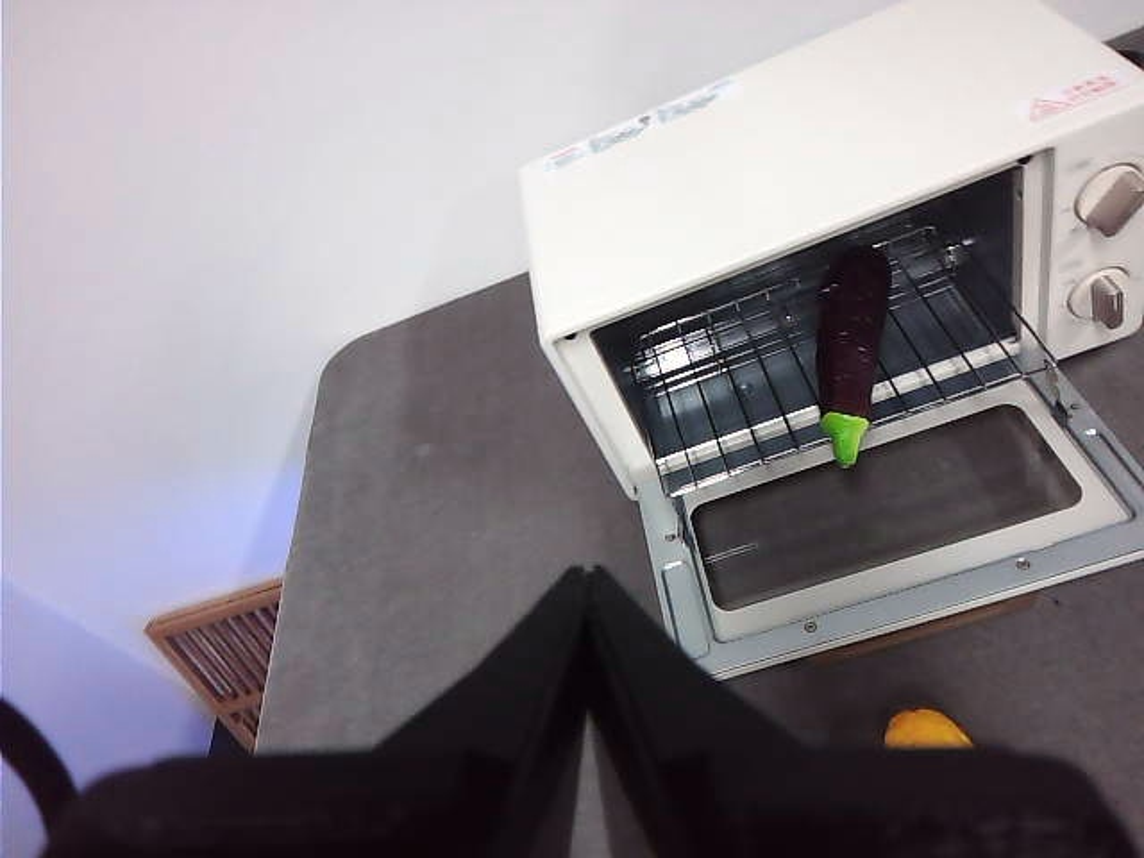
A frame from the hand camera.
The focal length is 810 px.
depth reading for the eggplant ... 21 in
